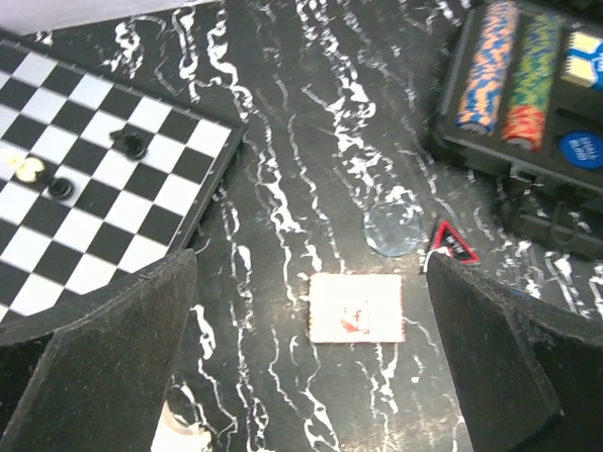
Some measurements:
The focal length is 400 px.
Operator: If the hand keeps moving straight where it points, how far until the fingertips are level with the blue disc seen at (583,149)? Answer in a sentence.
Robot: Depth-wise, along the approach, the blue disc seen at (583,149) lies in front of the fingers by 25.3 cm.
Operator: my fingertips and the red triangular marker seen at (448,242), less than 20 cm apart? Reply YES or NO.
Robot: NO
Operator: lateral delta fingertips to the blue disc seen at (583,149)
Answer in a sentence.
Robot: Laterally, the blue disc seen at (583,149) lies away from the gripper tips by 29.8 cm to the right.
